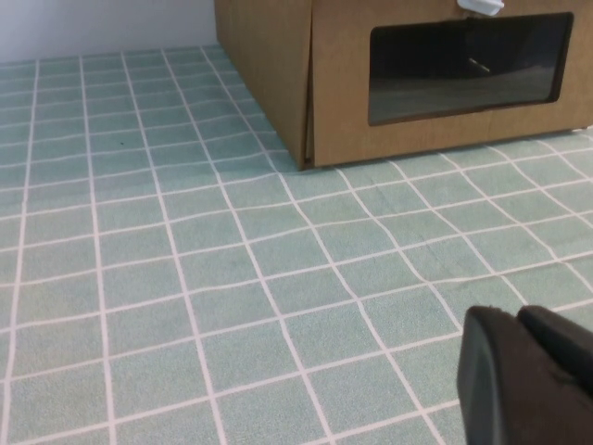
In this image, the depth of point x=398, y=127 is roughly 42.0 cm.
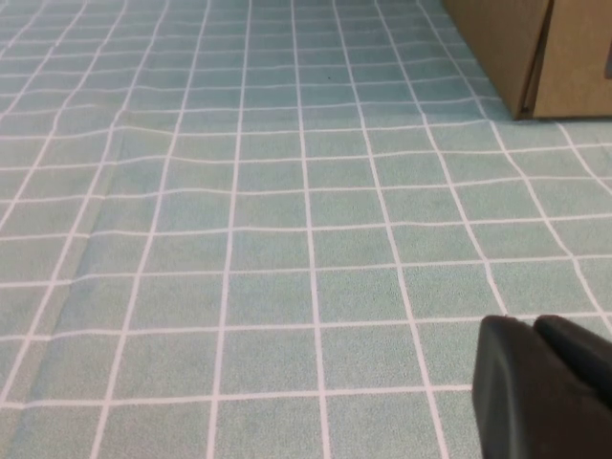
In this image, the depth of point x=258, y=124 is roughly 41.6 cm.
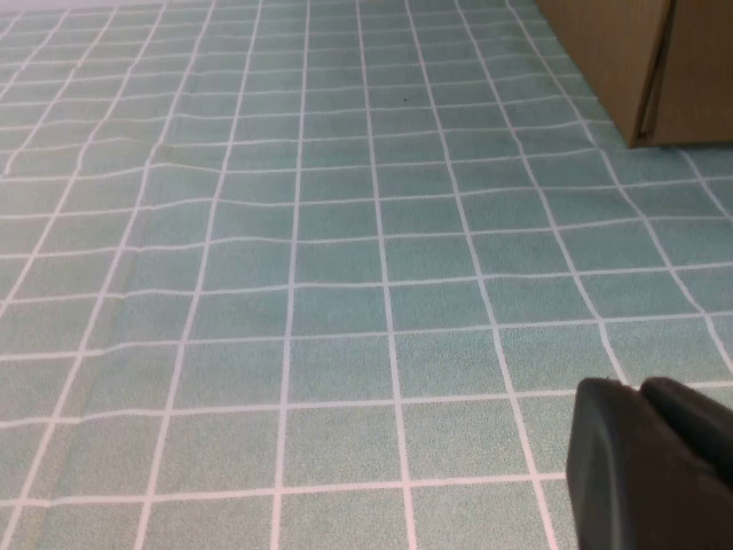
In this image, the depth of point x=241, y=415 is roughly 27.1 cm.
